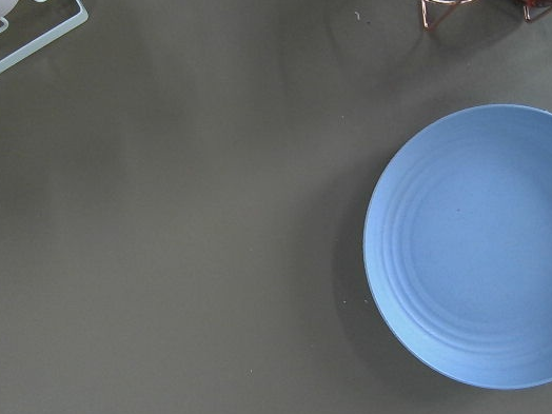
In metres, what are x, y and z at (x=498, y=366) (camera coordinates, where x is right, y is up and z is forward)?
(0.182, -0.130, 0.405)

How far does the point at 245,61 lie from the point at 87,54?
131 mm

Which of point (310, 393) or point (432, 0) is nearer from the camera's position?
point (432, 0)

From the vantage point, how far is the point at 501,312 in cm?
41.5

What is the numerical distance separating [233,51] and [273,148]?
0.288ft

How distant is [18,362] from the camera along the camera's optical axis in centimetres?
39.9

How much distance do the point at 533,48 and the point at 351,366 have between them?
312 mm

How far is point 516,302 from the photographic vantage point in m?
0.415

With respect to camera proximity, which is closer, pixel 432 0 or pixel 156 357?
pixel 432 0

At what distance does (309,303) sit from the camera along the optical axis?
41.0cm

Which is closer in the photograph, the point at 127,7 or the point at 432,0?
the point at 432,0

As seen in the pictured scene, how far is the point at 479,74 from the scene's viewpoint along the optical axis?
41.7cm

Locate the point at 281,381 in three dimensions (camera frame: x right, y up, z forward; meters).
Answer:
(0.005, -0.144, 0.409)

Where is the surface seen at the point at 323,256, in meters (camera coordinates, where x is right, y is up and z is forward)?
(0.040, -0.041, 0.411)

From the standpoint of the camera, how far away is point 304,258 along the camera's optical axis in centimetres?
41.0

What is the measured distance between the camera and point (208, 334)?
1.332 ft

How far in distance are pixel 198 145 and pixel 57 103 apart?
0.121 meters

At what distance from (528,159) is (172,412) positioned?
0.361m

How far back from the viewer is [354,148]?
412 millimetres

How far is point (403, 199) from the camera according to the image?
0.405m

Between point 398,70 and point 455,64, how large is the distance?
4.9cm
